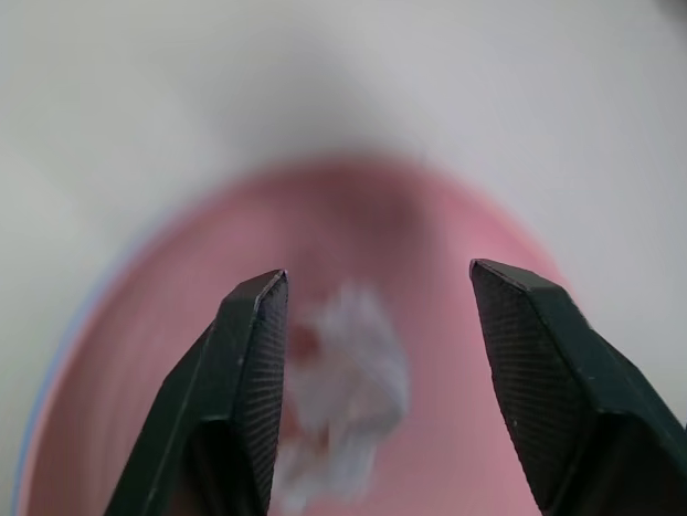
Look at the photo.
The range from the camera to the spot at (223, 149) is 5.9 inches.
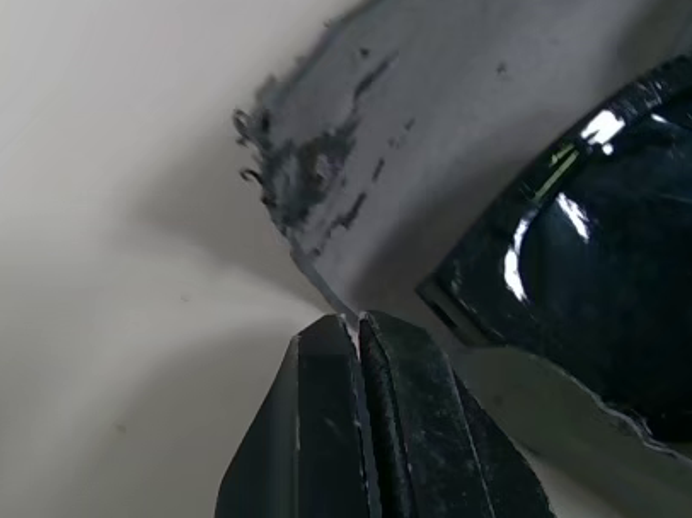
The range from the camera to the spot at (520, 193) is 4.3 inches.
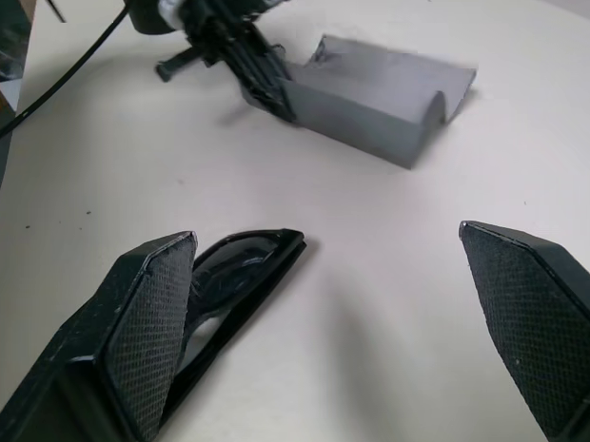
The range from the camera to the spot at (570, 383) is 2.5 inches.
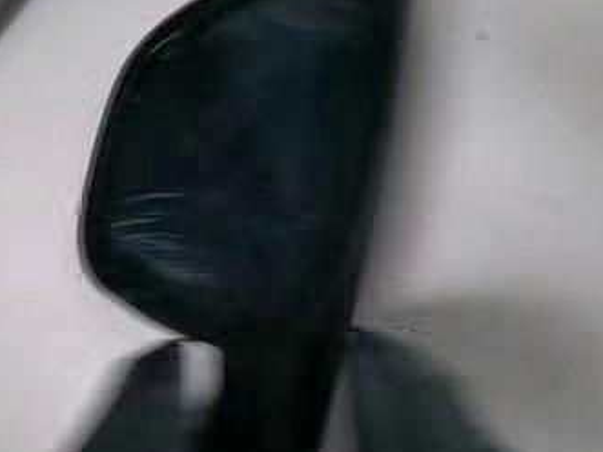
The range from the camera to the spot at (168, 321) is 4.2 inches.
